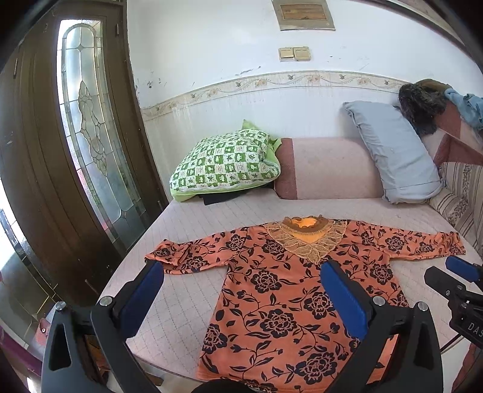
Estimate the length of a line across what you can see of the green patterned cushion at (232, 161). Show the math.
Real size ~ 49.7 cm
Edge pixels: (171, 175), (274, 152)
Size in the image = sqrt((274 - 171)**2 + (175 - 152)**2) = 106 px
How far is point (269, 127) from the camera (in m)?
0.99
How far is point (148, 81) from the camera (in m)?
0.96
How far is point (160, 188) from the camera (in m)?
1.31
